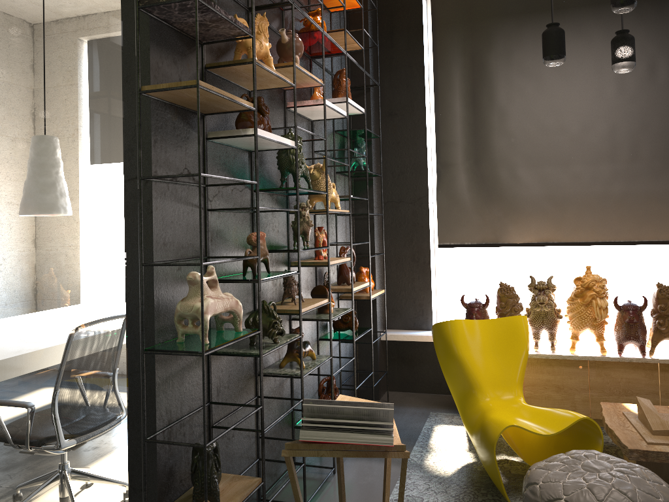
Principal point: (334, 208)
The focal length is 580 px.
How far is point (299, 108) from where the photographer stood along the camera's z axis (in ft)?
12.3

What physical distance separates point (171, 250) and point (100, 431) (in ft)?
2.41

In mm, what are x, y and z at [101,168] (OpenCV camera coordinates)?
(-865, -151, 2145)

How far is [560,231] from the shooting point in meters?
4.86

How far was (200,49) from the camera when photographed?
272 cm

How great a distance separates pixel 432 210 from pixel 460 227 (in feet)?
1.26

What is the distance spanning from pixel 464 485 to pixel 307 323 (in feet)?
4.50

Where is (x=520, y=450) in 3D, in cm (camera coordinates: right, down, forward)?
(118, 153, 367)

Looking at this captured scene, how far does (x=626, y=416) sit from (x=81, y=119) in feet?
11.2

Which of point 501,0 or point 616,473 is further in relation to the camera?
point 501,0

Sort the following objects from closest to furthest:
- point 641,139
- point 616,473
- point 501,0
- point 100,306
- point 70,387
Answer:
1. point 70,387
2. point 100,306
3. point 616,473
4. point 641,139
5. point 501,0

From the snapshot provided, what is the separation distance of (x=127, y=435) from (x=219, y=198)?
113 centimetres

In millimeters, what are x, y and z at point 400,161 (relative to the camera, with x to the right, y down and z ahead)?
(602, -439, 5296)

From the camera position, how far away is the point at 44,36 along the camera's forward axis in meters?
1.91

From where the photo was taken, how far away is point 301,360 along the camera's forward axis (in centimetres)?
308

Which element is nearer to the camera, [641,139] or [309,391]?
[309,391]

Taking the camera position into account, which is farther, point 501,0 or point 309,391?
point 501,0

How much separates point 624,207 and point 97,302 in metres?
4.16

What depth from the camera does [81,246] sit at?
2.04 metres

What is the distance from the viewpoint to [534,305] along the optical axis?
14.2ft

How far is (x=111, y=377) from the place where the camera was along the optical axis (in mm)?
2156

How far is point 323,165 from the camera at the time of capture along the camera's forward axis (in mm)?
3704

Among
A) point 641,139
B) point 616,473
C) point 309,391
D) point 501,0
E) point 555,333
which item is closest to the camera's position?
point 616,473
